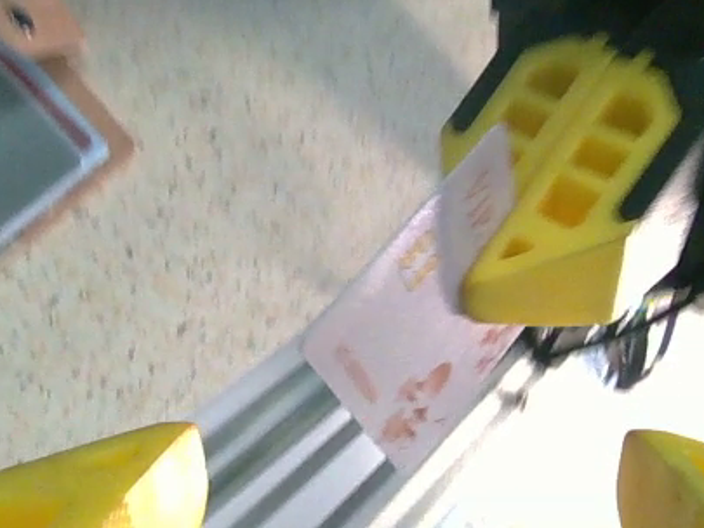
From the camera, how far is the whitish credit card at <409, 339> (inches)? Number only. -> 5.2
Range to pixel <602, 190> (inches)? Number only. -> 5.3
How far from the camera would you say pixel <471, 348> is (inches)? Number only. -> 6.2
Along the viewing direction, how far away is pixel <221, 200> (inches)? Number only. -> 11.9
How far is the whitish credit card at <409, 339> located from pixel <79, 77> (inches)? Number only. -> 7.8
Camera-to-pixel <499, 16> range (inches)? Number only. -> 7.3
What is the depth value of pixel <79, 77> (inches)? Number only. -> 10.5
